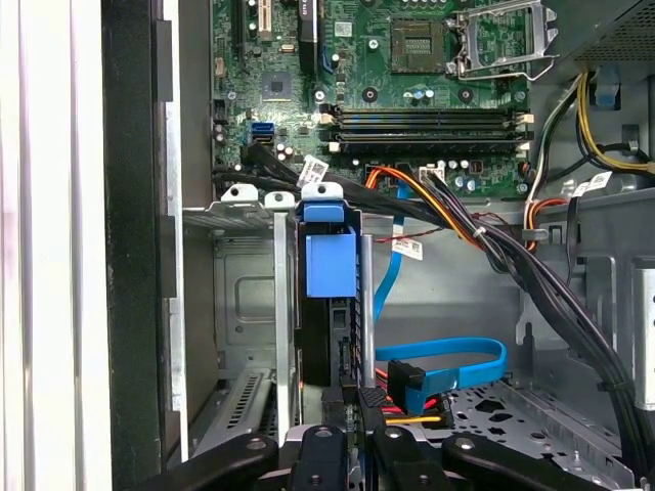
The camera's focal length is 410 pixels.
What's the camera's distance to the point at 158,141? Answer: Roughly 6.1 in from the viewpoint.
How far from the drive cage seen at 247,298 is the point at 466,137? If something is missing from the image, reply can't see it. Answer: approx 8.2 in
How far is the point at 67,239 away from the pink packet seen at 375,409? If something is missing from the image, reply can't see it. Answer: can't see it
